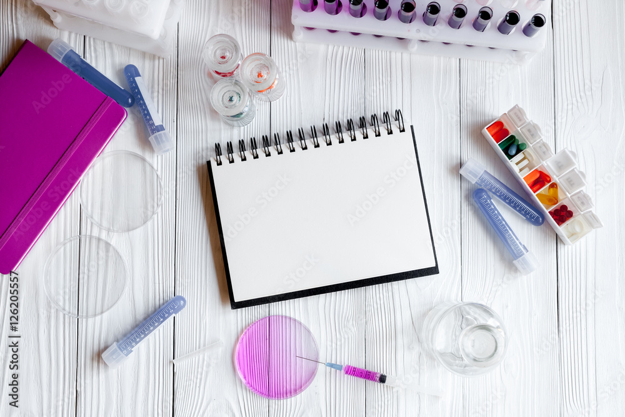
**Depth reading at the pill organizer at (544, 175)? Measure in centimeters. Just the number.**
70.0

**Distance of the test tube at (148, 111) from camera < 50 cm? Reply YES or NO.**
NO.

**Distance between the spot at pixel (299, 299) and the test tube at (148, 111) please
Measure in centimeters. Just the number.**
24.9

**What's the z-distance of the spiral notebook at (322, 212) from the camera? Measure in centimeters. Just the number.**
69.6

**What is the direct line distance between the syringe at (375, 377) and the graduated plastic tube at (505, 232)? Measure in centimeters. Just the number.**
20.2

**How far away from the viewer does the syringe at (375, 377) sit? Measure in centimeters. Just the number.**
69.5

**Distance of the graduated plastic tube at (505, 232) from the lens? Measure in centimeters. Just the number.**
70.3

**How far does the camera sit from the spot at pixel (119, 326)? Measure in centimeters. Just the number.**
69.6

